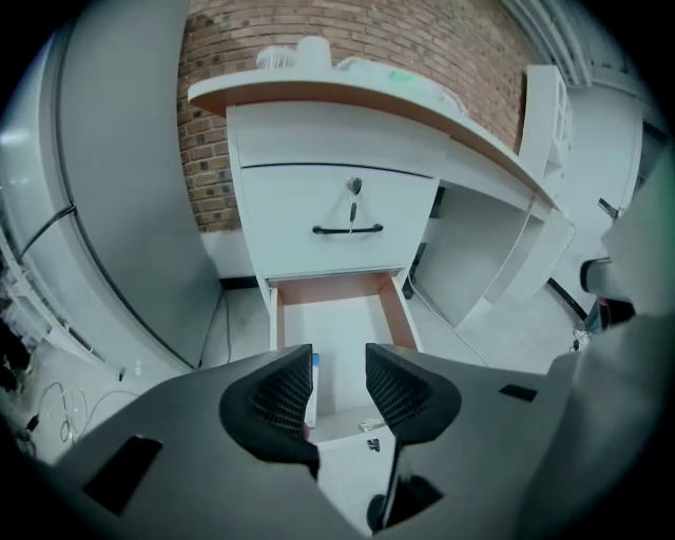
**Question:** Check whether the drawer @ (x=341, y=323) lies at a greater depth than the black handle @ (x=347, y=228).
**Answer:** yes

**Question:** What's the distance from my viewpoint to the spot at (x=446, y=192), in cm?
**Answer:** Approximately 72.7 cm.

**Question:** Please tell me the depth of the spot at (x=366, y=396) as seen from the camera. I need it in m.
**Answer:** Roughly 0.317 m from the viewpoint.

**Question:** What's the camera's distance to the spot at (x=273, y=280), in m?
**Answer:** Maybe 0.312 m.

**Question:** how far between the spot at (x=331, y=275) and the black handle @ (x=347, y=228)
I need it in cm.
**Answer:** Roughly 10.8 cm.

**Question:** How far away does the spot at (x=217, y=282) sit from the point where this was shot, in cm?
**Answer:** Around 80.4 cm.

